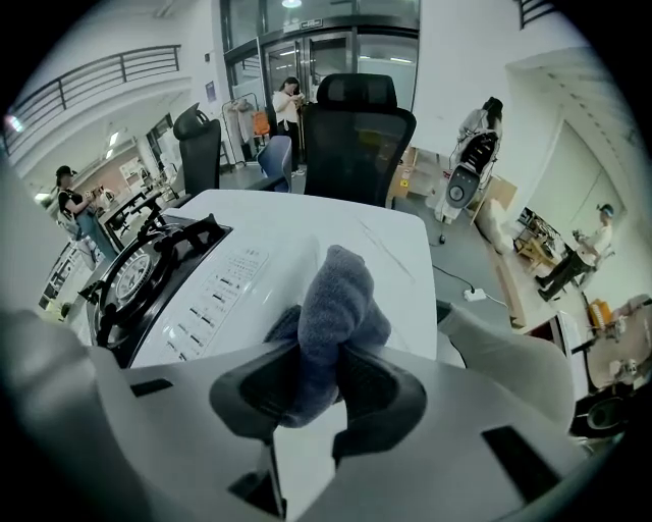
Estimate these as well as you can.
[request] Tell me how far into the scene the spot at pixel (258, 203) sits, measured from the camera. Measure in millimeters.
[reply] 354 millimeters
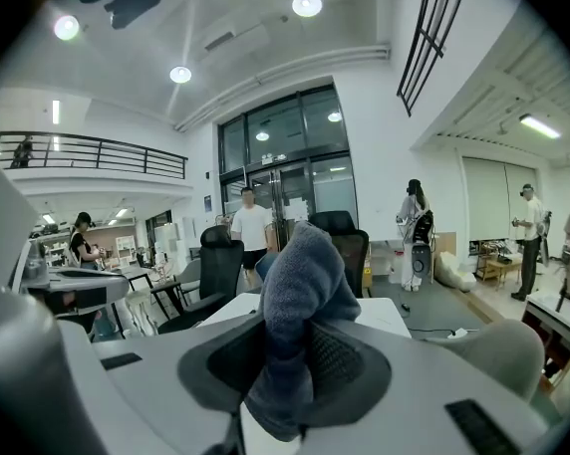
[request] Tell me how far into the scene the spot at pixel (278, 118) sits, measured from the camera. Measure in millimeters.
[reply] 3605 millimeters
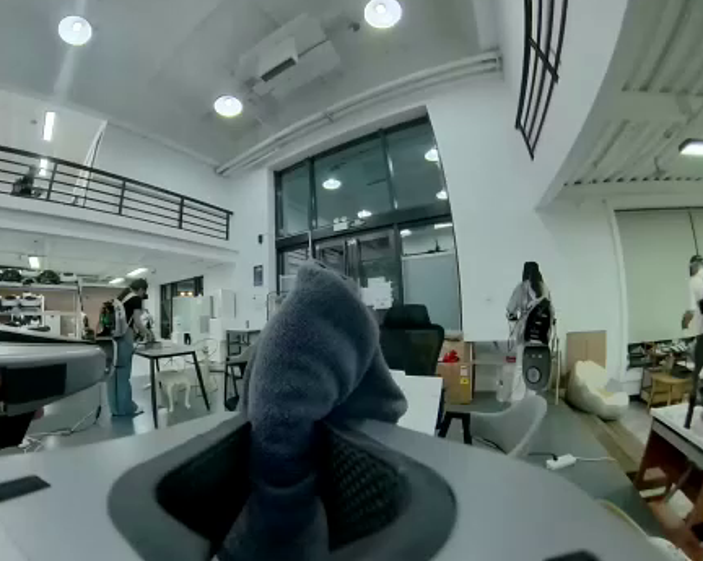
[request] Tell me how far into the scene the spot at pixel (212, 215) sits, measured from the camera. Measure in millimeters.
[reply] 4895 millimeters
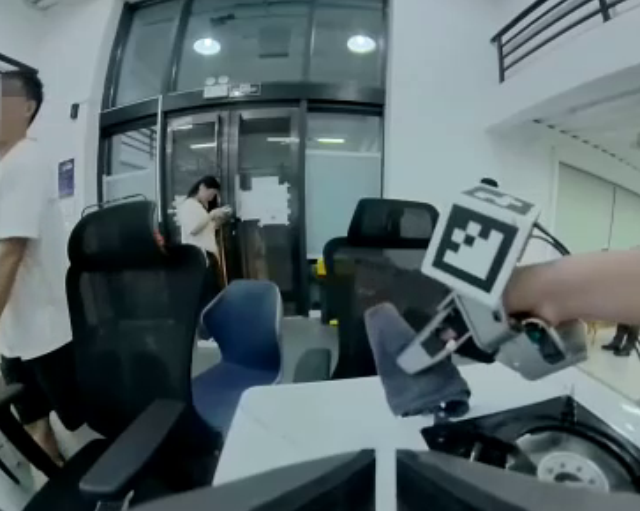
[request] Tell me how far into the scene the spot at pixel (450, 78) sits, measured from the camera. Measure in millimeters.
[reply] 2803 millimeters
